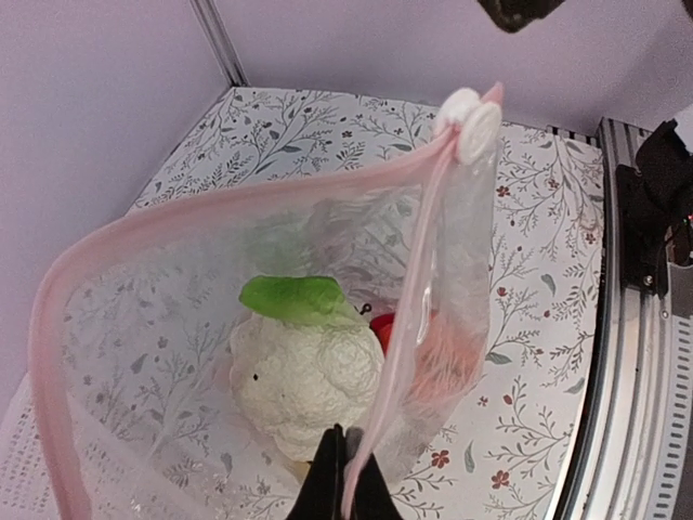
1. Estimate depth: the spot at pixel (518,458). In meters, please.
Approximately 0.286 meters.
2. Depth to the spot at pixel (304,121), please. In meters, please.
It's 0.584 meters away.
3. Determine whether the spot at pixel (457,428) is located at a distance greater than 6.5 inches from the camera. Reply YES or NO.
YES
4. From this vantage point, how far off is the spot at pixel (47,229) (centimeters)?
Looks like 44.0 centimeters.
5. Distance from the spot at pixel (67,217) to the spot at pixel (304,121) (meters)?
Around 0.421 meters.
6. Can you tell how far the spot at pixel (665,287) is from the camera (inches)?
Its depth is about 12.6 inches.
